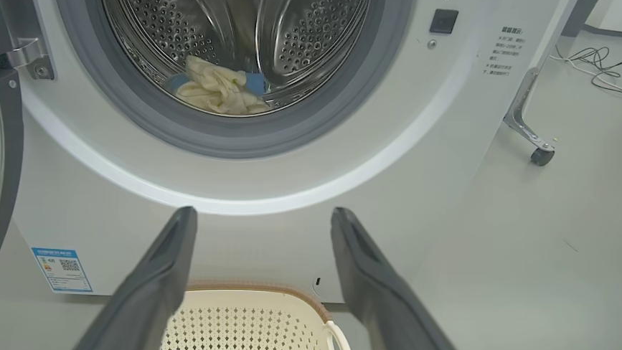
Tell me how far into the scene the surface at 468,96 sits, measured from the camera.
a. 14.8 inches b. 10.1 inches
a

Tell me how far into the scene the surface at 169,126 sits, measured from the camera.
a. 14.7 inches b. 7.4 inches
a

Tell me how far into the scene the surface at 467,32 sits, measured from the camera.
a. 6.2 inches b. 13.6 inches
b

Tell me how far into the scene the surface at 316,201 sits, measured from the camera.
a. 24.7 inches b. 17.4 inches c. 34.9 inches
b

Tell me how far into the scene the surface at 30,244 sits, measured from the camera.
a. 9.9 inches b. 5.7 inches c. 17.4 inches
c

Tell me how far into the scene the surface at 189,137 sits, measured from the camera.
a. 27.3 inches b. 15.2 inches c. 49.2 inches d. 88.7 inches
b

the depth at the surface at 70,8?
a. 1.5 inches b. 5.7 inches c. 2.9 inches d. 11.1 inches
d

